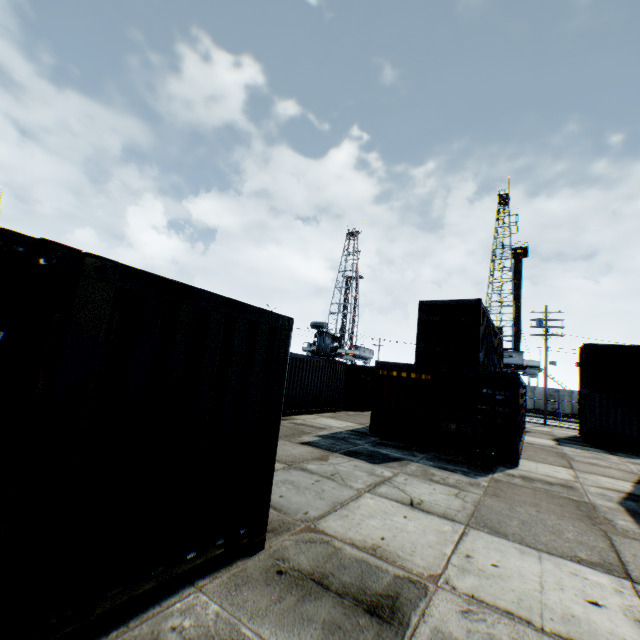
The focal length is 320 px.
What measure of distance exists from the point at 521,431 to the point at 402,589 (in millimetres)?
14625

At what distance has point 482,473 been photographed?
900 centimetres

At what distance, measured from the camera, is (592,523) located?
20.5 ft

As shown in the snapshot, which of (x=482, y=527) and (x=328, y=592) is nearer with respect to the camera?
(x=328, y=592)

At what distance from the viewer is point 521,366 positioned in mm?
45219

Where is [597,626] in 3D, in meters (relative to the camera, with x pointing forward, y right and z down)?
(3.39, 2.94, 3.25)

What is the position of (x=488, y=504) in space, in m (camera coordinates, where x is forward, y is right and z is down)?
(6.62, 3.49, 3.82)

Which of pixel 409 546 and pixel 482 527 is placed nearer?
pixel 409 546

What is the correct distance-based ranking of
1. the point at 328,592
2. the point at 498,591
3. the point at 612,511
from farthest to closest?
the point at 612,511, the point at 498,591, the point at 328,592

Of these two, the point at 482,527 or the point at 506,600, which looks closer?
the point at 506,600

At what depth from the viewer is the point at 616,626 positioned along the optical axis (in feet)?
11.2

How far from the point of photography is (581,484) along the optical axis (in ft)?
29.7

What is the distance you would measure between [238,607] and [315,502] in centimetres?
277

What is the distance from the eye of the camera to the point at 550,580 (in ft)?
13.6

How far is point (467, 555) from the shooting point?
452cm

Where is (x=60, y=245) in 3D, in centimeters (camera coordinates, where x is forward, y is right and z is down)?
(231, -187, -54)

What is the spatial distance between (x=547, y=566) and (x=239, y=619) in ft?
14.0

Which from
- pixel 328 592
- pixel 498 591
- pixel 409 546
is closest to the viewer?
pixel 328 592

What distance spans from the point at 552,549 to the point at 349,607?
3.81 meters

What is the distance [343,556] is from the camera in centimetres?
413

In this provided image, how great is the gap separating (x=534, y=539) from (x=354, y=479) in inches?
133

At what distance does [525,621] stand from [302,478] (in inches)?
171

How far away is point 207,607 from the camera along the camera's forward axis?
303 centimetres
